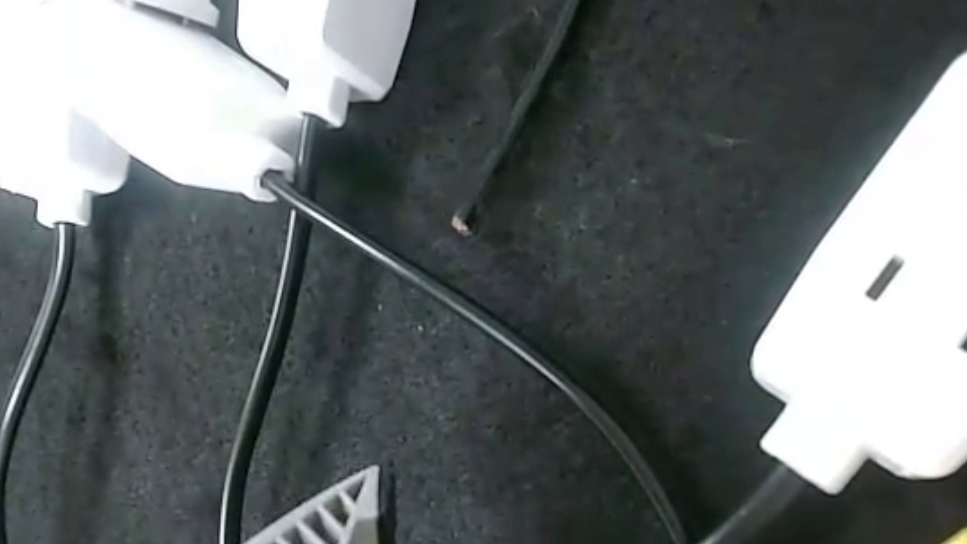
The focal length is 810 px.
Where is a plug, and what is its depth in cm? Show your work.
Position in the image: (325, 8)
Edges: (237, 35), (408, 35)
Span in pixels = 408 - 237 = 171 px
Real span ~ 3.2 cm
Distance from the camera = focal length * real span / span in pixels = 810 * 3.2 / 171 = 15.2 cm
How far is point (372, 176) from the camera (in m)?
0.160
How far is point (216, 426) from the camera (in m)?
0.172
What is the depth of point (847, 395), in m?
0.110
